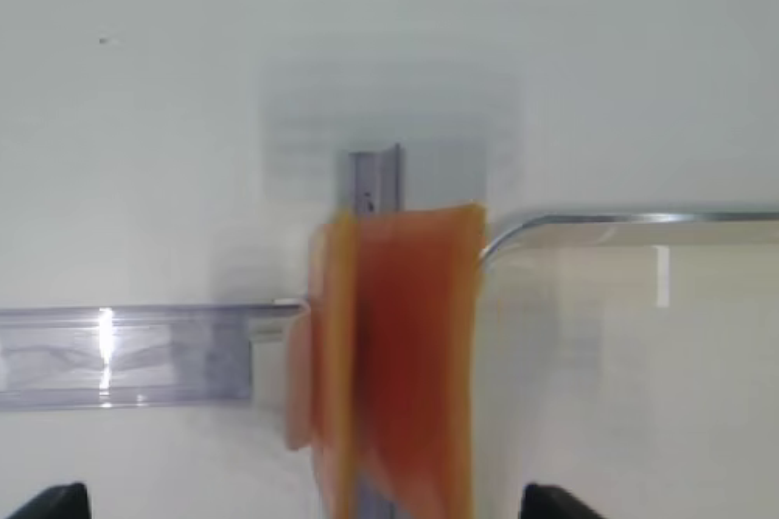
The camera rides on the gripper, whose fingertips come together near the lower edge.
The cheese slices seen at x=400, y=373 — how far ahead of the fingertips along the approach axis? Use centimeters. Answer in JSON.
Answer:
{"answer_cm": 8.4}
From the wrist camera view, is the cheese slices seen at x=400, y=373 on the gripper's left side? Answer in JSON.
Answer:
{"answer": false}
